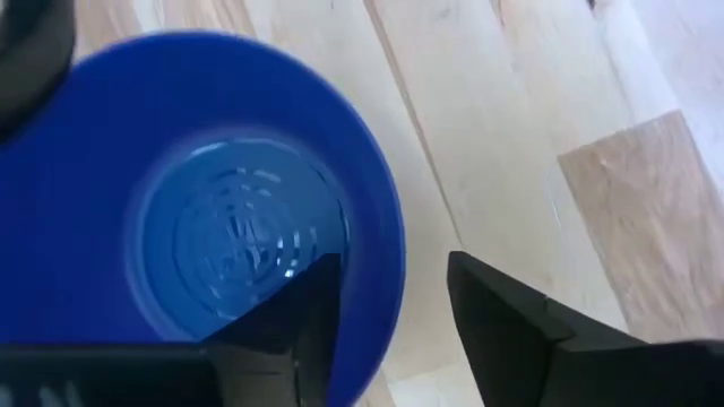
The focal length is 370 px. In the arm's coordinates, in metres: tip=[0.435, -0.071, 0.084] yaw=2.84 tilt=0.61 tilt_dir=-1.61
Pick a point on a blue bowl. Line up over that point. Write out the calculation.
Blue bowl: pixel (192, 140)
Where the gripper would land: (406, 276)
Offset right in the picture ≈ -0.076 m
Offset up in the picture ≈ 0.050 m
Picture right, in the arm's axes = (cos(yaw), sin(yaw)) = (cos(2.84), sin(2.84)) = (-0.955, 0.297)
Picture up, in the arm's axes = (-sin(yaw), cos(yaw)) = (-0.297, -0.955)
Move = offset right * picture right + offset up * picture up = -0.076 * (-0.955, 0.297) + 0.050 * (-0.297, -0.955) = (0.058, -0.070) m
Target = tip + move = (0.435, -0.071) + (0.058, -0.070) = (0.493, -0.141) m
Length of the move = sqrt(0.058^2 + (-0.070)^2) = 0.091 m
Lined up before the move (within 0.02 m)? 0.091 >= 0.02, so no
